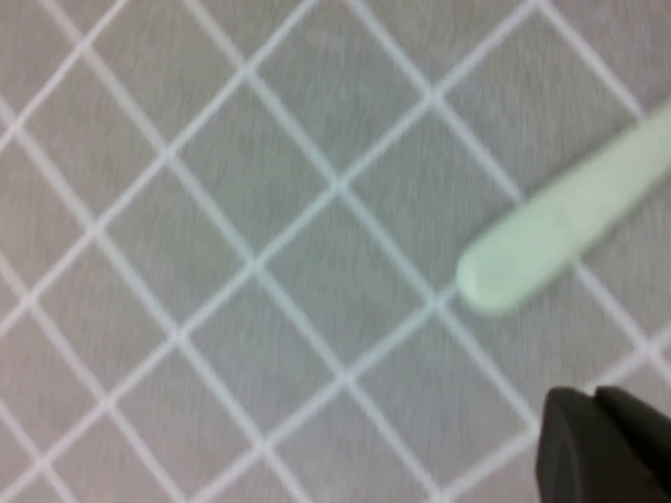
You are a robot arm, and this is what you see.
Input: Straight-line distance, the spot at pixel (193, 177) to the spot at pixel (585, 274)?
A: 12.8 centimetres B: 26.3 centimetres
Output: A
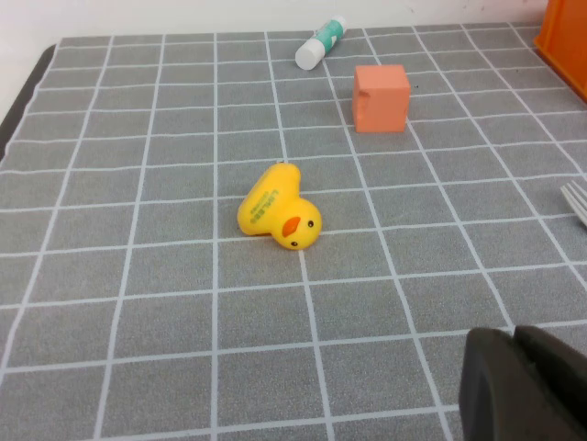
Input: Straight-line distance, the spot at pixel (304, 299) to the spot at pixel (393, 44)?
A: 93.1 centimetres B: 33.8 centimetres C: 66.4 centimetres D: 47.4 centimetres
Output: B
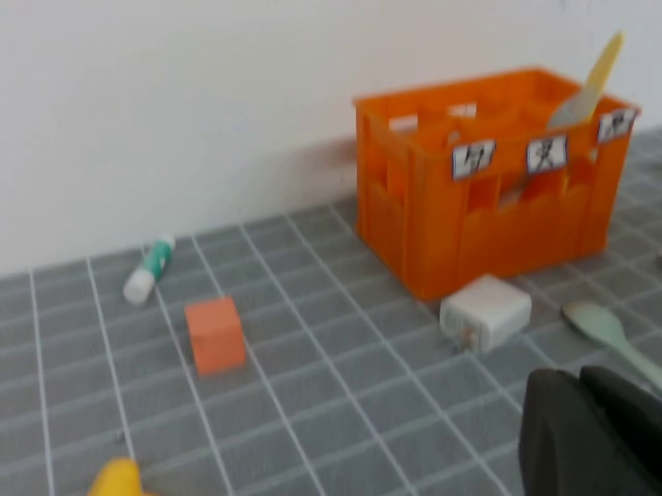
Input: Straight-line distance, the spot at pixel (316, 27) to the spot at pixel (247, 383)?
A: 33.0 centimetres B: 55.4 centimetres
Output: A
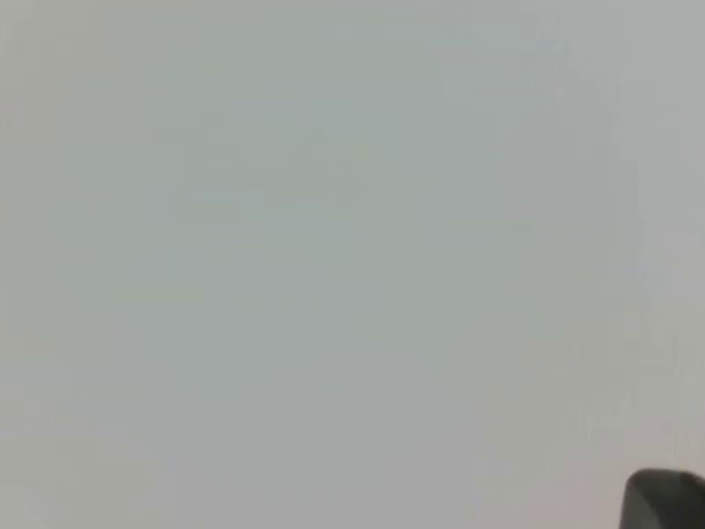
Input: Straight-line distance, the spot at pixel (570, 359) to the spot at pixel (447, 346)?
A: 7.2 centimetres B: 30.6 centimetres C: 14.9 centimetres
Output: A
